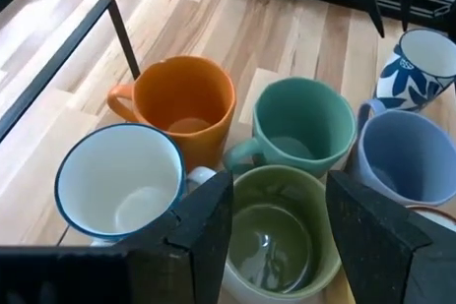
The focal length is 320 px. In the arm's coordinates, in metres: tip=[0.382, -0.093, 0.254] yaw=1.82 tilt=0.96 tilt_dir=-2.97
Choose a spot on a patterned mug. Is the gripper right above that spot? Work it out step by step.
Patterned mug: pixel (426, 63)
Where the gripper would land: (238, 295)
Gap right in the picture: about 0.213 m
Gap up in the picture: about 0.237 m
Picture right, in the arm's axes = (cos(yaw), sin(yaw)) = (cos(1.82), sin(1.82)) = (-0.247, 0.969)
Picture up, in the arm's axes = (-sin(yaw), cos(yaw)) = (-0.969, -0.247)
Move = gap right * picture right + gap up * picture up = 0.213 * (-0.247, 0.969) + 0.237 * (-0.969, -0.247) = (-0.282, 0.148) m
Target = tip + move = (0.382, -0.093) + (-0.282, 0.148) = (0.100, 0.055) m
Distance to move = sqrt((-0.282)^2 + 0.148^2) = 0.318 m
Lined up (within 0.02 m)? 0.318 >= 0.02, so no
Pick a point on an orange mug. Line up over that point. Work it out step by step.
Orange mug: pixel (181, 92)
Where the gripper would land: (238, 295)
Gap right in the picture: about -0.067 m
Gap up in the picture: about 0.162 m
Picture right, in the arm's axes = (cos(yaw), sin(yaw)) = (cos(1.82), sin(1.82)) = (-0.247, 0.969)
Picture up, in the arm's axes = (-sin(yaw), cos(yaw)) = (-0.969, -0.247)
Move = gap right * picture right + gap up * picture up = -0.067 * (-0.247, 0.969) + 0.162 * (-0.969, -0.247) = (-0.140, -0.105) m
Target = tip + move = (0.382, -0.093) + (-0.140, -0.105) = (0.242, -0.198) m
Distance to move = sqrt((-0.140)^2 + (-0.105)^2) = 0.175 m
Lined up already (within 0.02 m)? 0.175 >= 0.02, so no
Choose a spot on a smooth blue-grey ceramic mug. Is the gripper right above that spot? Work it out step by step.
Smooth blue-grey ceramic mug: pixel (405, 161)
Where the gripper would land: (238, 295)
Gap right in the picture: about 0.153 m
Gap up in the picture: about 0.104 m
Picture right, in the arm's axes = (cos(yaw), sin(yaw)) = (cos(1.82), sin(1.82)) = (-0.247, 0.969)
Picture up, in the arm's axes = (-sin(yaw), cos(yaw)) = (-0.969, -0.247)
Move = gap right * picture right + gap up * picture up = 0.153 * (-0.247, 0.969) + 0.104 * (-0.969, -0.247) = (-0.139, 0.123) m
Target = tip + move = (0.382, -0.093) + (-0.139, 0.123) = (0.243, 0.030) m
Distance to move = sqrt((-0.139)^2 + 0.123^2) = 0.186 m
Lined up (within 0.02 m)? 0.186 >= 0.02, so no
